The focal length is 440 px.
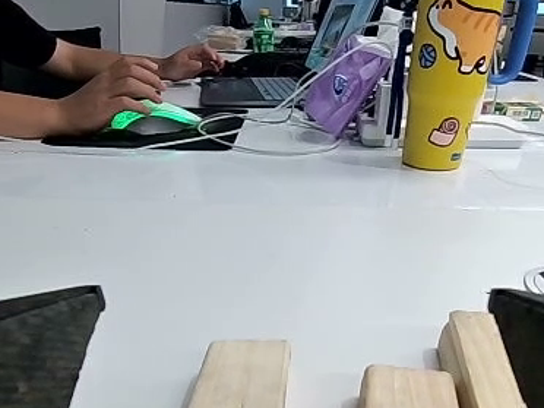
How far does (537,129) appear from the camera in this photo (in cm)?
69.8

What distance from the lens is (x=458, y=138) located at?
495mm

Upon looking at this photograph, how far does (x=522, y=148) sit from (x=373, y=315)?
47.7cm

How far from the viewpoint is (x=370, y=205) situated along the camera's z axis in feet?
1.31

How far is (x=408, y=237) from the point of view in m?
0.34

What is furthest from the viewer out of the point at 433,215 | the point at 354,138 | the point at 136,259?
the point at 354,138

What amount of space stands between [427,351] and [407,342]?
0.01 m

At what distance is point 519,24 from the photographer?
0.50 metres

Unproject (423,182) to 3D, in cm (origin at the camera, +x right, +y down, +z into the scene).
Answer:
(15.9, -2.2, 46.7)

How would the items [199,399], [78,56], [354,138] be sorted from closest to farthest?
[199,399] → [354,138] → [78,56]

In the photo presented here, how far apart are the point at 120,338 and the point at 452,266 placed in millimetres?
213

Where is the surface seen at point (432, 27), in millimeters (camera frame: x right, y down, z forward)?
(159, -173, 464)

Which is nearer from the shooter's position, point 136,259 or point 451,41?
point 136,259

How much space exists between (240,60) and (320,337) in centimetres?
112.4

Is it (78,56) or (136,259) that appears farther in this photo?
(78,56)

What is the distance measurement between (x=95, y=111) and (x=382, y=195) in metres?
0.39

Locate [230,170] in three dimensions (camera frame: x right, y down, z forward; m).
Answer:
(-0.045, -0.035, 0.497)

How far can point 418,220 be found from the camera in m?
0.37

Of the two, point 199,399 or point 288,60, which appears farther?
point 288,60

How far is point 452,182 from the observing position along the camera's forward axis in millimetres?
468

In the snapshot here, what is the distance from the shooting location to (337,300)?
0.829 ft

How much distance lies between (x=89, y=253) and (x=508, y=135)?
55.5 centimetres

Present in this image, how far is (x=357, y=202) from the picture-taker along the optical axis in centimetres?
40.7
